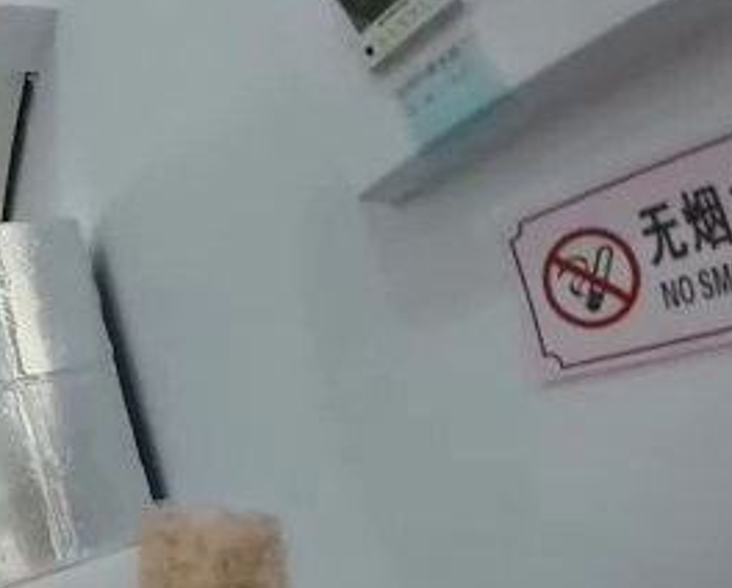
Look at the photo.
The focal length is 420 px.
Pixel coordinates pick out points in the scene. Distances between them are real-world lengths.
- the point at x=65, y=104 to the point at x=198, y=392 straight line: 885 mm
- farthest of the point at x=128, y=506 and the point at x=90, y=209: The point at x=90, y=209
- the point at x=65, y=104 camera distance: 898 mm
- the point at x=406, y=148 distance from lens: 337 mm
- viewer distance to the point at x=262, y=234: 493 mm
- nearer the camera, the point at x=198, y=392 or the point at x=245, y=162: The point at x=245, y=162
- Euclidean the point at x=262, y=234–the point at x=90, y=209: 592 mm
